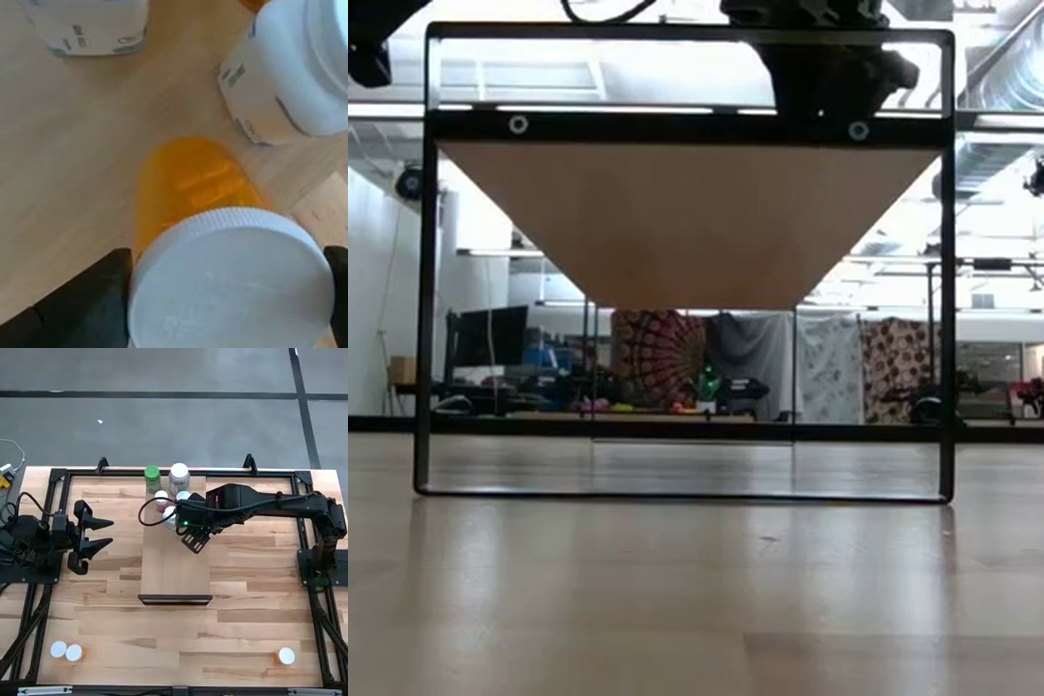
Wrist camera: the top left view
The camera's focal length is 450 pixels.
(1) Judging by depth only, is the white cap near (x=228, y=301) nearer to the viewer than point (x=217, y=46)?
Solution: Yep.
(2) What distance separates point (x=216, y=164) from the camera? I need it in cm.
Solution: About 13.6 cm from the camera.
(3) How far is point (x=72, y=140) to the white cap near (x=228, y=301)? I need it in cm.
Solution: Somewhere around 9.6 cm.
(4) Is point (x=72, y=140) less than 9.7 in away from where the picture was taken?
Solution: Yep.
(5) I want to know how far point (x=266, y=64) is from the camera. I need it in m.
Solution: Somewhere near 0.113 m.
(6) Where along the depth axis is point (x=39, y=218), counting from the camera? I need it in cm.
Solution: It's 16.5 cm away.
